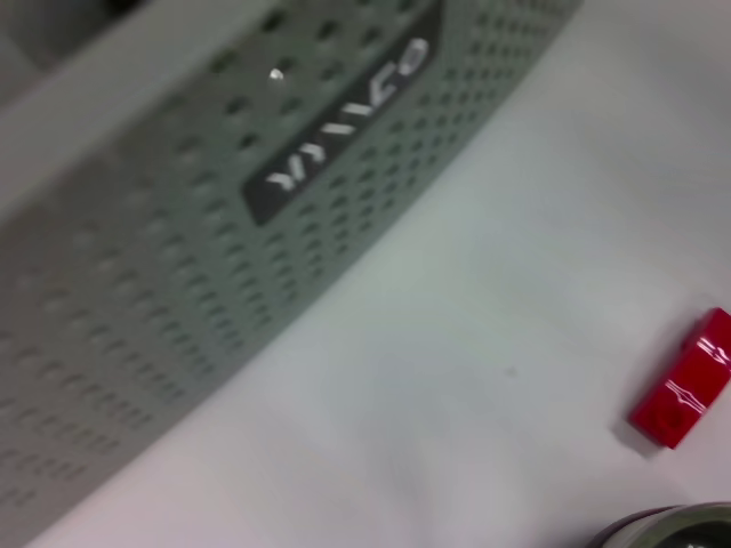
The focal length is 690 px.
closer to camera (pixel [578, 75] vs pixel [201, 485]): pixel [201, 485]
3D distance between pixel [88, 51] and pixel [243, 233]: 0.065 meters
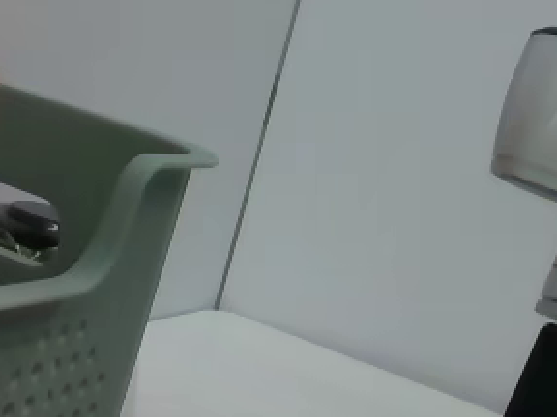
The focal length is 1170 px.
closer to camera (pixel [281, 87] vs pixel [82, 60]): pixel [82, 60]
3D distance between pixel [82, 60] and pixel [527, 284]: 0.394 meters
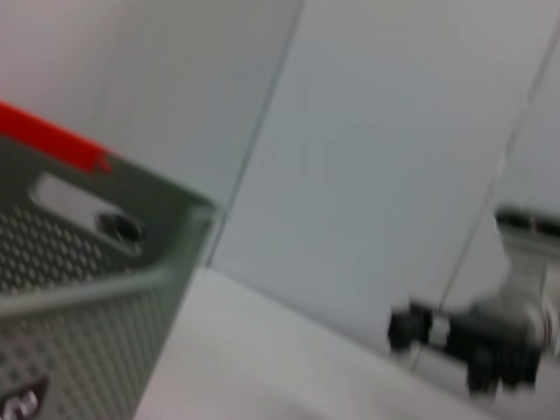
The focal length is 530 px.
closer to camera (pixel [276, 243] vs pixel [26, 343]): pixel [26, 343]
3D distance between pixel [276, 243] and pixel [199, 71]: 0.346 meters
